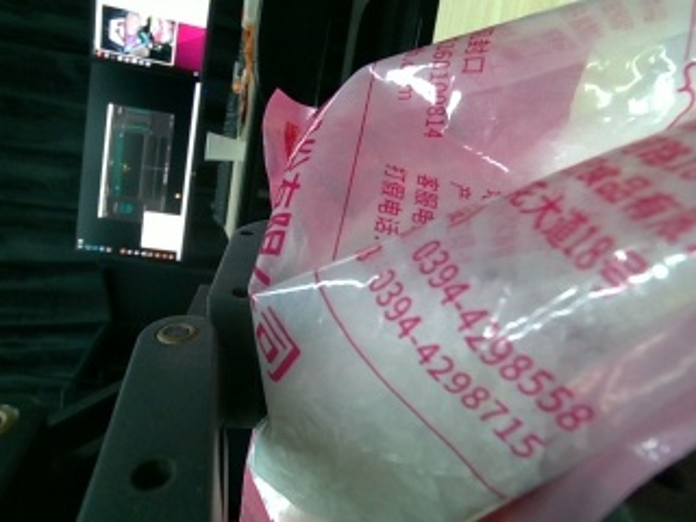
So how far away from us is the point at column 22, row 460 in this picture?
a) 0.07m
b) 0.05m
c) 0.03m
d) 0.04m
-> b
From where this photo was taken, how far away is the point at column 214, row 61?
a) 5.72m
b) 10.89m
c) 3.00m
d) 1.58m
-> d
Can you tell how far the point at column 183, row 144 is from the camera?
a) 1.58m
b) 8.63m
c) 2.78m
d) 4.90m
-> a
Estimate the distance between the camera and the point at column 222, row 103.
a) 1.60m
b) 4.90m
c) 8.56m
d) 2.80m
-> a
Looking at this photo, what's the depth of the point at column 244, row 105?
a) 1.24m
b) 0.87m
c) 0.61m
d) 1.77m
-> a
What is the depth value of the point at column 131, row 66?
a) 0.32m
b) 0.69m
c) 1.51m
d) 3.29m
-> c
Work out how far the point at column 146, row 170 is from the camera's viewpoint.
a) 1.56m
b) 2.47m
-> a
What's the distance between the point at column 131, row 66 and the point at column 222, row 103?
a) 0.32m
b) 1.48m
c) 0.68m
-> a
